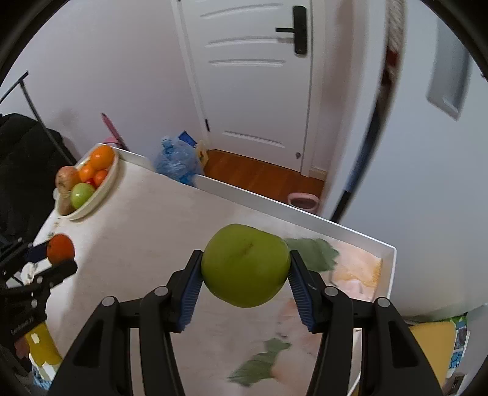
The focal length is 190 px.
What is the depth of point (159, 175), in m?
0.293
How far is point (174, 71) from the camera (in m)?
0.875
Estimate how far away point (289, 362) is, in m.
0.131
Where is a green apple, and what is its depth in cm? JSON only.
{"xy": [245, 265], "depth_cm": 8.9}
